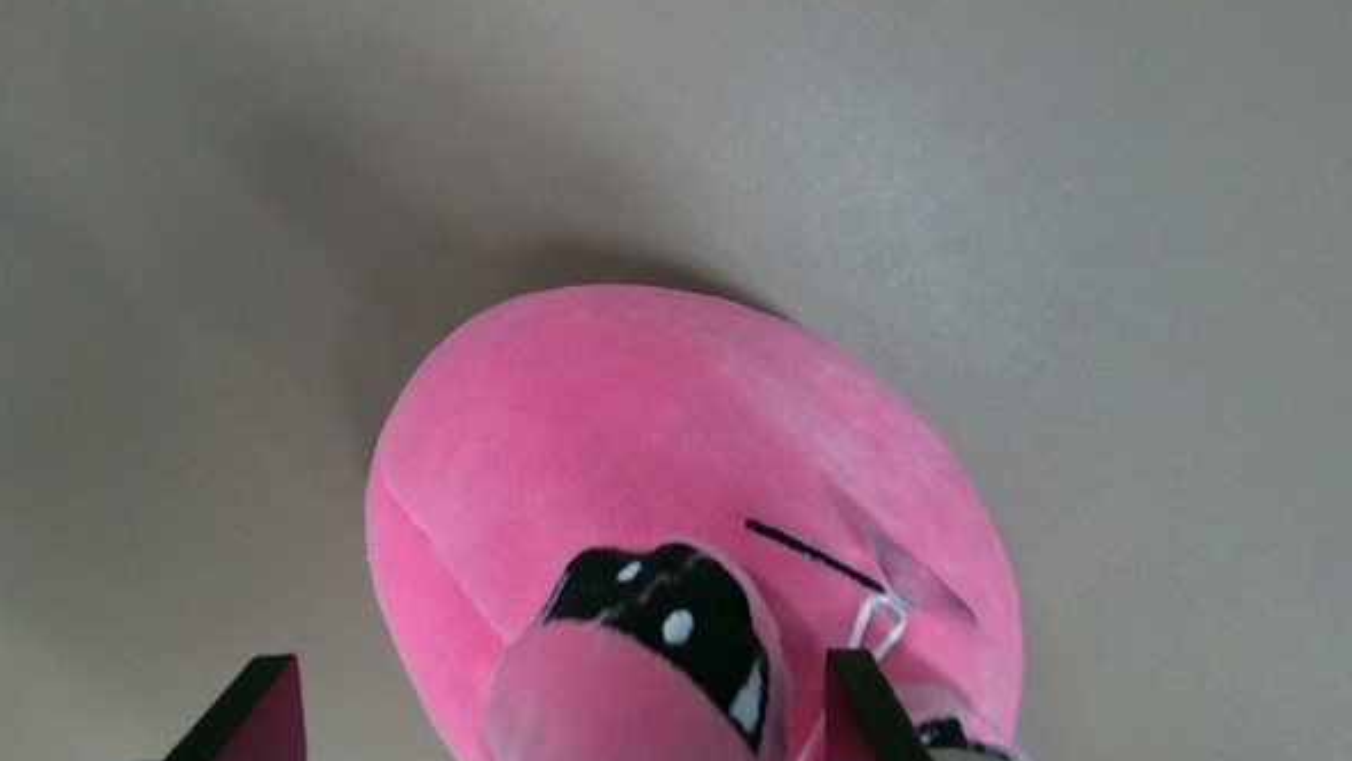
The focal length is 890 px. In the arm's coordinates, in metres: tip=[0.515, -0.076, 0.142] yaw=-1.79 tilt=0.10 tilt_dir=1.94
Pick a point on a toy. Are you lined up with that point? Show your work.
Toy: pixel (647, 500)
Where the gripper would land: (565, 668)
Gap right in the picture ≈ 0.013 m
Gap up in the picture ≈ 0.023 m
Picture right, in the arm's axes = (cos(yaw), sin(yaw)) = (cos(-1.79), sin(-1.79)) = (-0.217, -0.976)
Picture up, in the arm's axes = (-sin(yaw), cos(yaw)) = (0.976, -0.217)
Move = gap right · picture right + gap up · picture up = 0.013 · (-0.217, -0.976) + 0.023 · (0.976, -0.217) = (0.020, -0.018) m
Goal = tip + move = (0.515, -0.076) + (0.020, -0.018) = (0.535, -0.094) m
Length of the move = √(0.020² + (-0.018)²) = 0.027 m
Lined up (within 0.02 m)? 0.027 ≥ 0.02, so no
